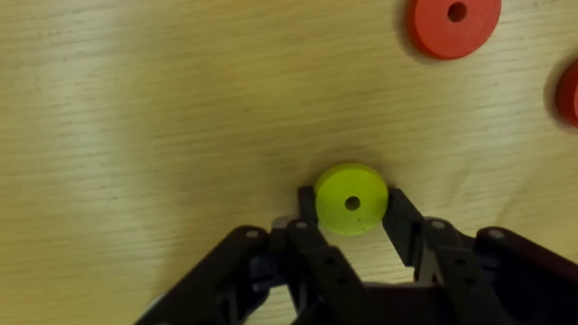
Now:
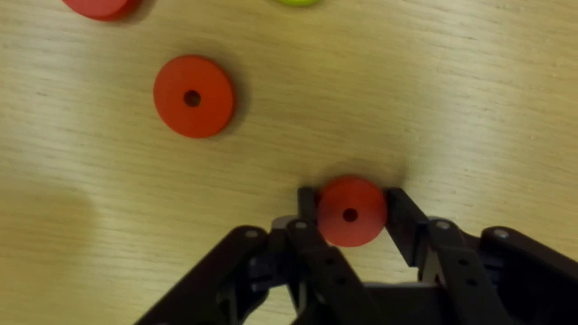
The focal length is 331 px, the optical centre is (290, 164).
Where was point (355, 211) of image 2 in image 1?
moved
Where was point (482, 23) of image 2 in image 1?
out of view
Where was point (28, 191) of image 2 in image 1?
[282, 179]
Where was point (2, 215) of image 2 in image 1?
[262, 213]
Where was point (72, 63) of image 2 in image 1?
[309, 28]
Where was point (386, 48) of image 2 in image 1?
out of view
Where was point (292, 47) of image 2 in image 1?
out of view
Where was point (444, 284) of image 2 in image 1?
on the gripper
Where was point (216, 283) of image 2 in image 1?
on the gripper
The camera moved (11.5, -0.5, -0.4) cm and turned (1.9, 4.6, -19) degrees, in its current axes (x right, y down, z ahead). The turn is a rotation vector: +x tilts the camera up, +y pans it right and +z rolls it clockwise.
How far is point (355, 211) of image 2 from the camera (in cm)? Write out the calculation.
Match in image 1: it moved, so can't triangulate
Depth: about 16.2 cm
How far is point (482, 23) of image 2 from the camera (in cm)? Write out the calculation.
Match in image 1: out of view, so can't triangulate
Depth: about 14.6 cm
